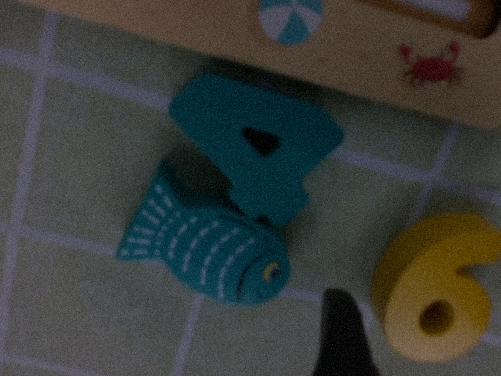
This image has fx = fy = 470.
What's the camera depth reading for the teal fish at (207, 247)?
Roughly 0.132 metres.
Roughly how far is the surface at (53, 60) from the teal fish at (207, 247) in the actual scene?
Roughly 0.065 metres.
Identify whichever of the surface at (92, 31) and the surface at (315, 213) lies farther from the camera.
The surface at (315, 213).
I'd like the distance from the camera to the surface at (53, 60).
Roughly 0.126 metres.
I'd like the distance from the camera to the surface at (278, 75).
Roughly 0.131 metres.
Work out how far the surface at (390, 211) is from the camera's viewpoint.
Roughly 0.152 metres.
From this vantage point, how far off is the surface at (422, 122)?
Roughly 0.143 metres.
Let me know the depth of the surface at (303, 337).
Roughly 0.165 metres.
